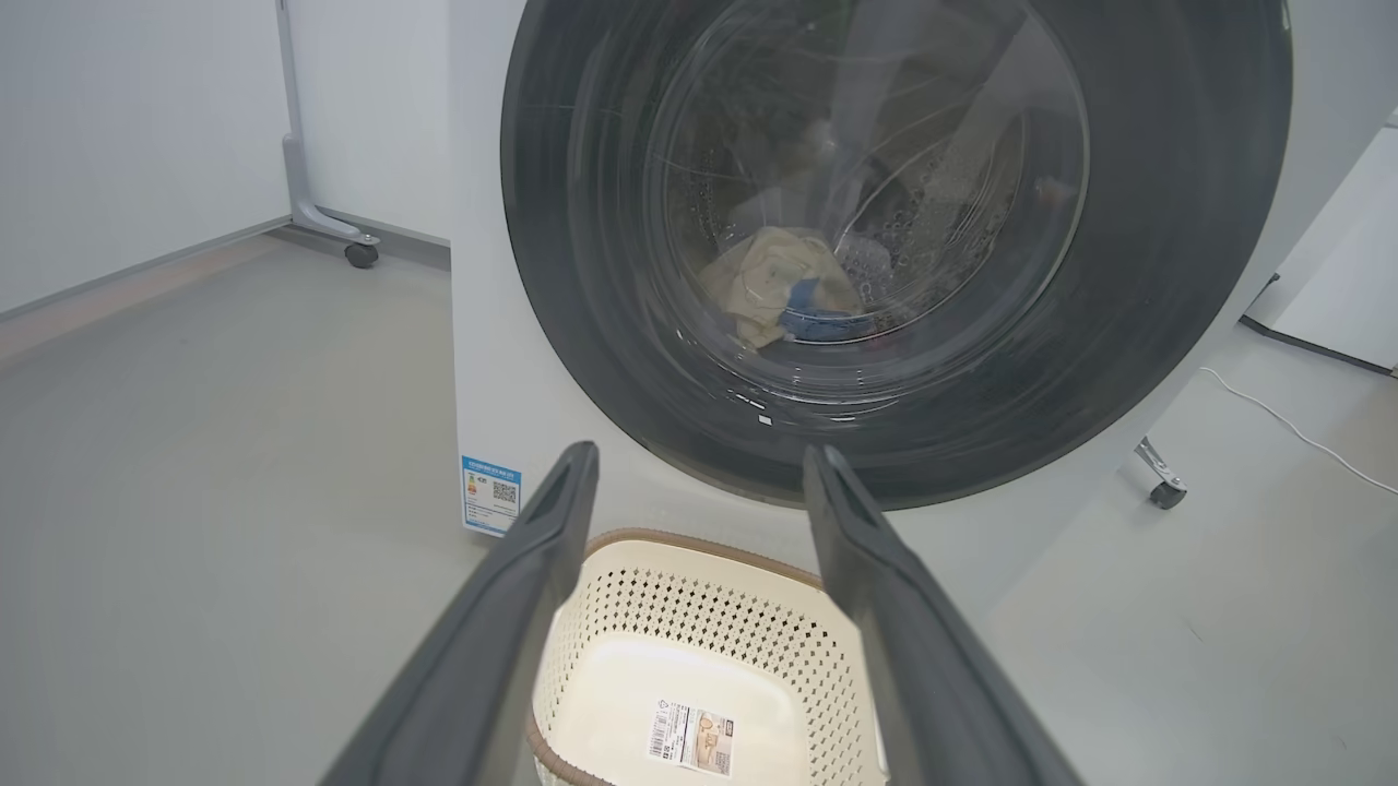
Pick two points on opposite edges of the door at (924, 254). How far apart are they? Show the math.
True size ≈ 46.1 cm
Edge pixels: (516, 254), (1250, 254)
Size in pixels = 1250 - 516 = 734 px
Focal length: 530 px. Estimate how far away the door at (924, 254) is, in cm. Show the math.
Distance = focal length × true size / size in pixels = 530 × 46.1 / 734 = 33.3 cm
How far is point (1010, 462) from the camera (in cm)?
40.0
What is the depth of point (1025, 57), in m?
0.31
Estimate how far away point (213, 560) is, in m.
0.53
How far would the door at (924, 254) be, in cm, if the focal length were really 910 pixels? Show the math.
Distance = focal length × true size / size in pixels = 910 × 46.1 / 734 = 57.2 cm
